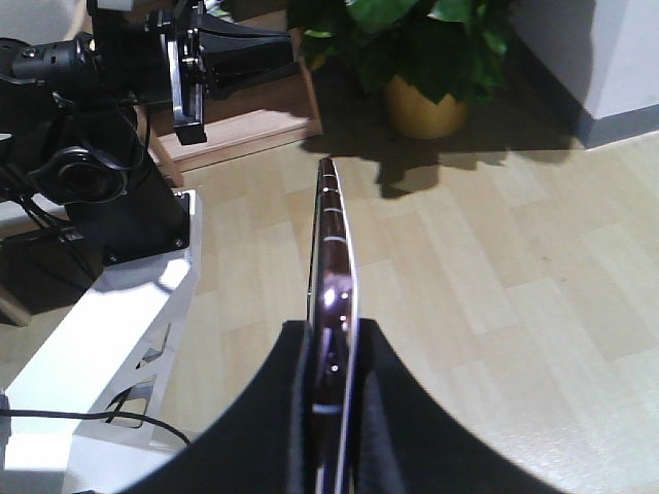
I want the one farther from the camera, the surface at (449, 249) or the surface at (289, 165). The surface at (289, 165).
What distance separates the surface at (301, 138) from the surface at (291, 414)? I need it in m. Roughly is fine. Roughly 1.8m.
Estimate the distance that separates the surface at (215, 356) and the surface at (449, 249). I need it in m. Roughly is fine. Roughly 0.7m.
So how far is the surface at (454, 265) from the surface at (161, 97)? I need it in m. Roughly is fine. Roughly 1.1m.
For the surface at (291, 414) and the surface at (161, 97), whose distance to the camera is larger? The surface at (161, 97).
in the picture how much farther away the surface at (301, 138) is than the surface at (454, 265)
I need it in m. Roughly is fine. Roughly 0.4m.
